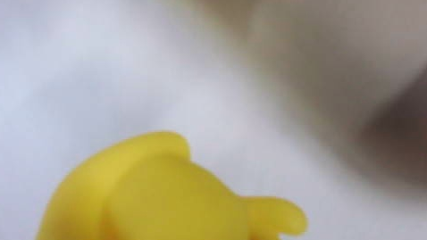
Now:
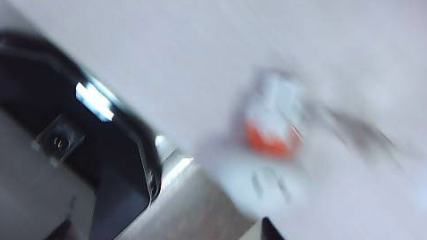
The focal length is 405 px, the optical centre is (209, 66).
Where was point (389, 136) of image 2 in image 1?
out of view
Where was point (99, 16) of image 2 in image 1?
out of view
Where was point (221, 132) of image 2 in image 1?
out of view
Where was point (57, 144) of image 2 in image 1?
out of view
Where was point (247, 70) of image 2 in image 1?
out of view
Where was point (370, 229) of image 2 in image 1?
out of view
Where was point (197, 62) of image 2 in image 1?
out of view
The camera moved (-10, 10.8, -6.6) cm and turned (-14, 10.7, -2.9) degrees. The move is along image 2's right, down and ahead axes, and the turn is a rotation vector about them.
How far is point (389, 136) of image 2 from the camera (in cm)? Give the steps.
Same point in image 1: out of view, so can't triangulate
Depth ≈ 27.9 cm
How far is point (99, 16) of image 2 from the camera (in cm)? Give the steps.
Same point in image 1: out of view, so can't triangulate
Depth ≈ 24.6 cm
